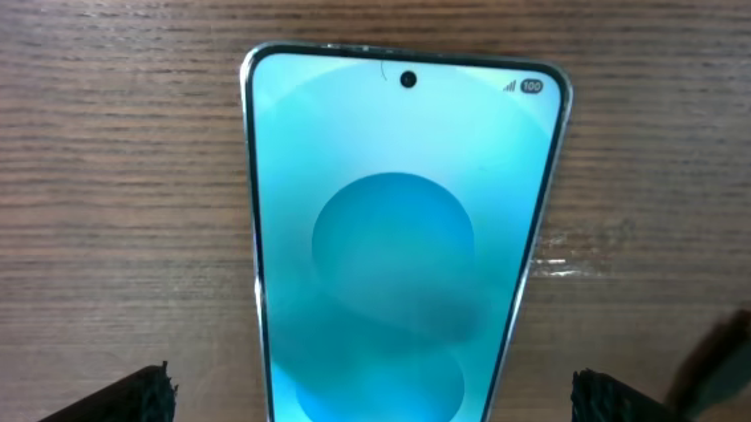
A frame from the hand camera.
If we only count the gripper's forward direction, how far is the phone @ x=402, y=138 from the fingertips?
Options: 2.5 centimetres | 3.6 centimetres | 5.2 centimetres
2.5 centimetres
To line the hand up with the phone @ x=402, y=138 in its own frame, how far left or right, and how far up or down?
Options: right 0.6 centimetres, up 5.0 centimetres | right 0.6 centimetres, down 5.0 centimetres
right 0.6 centimetres, up 5.0 centimetres
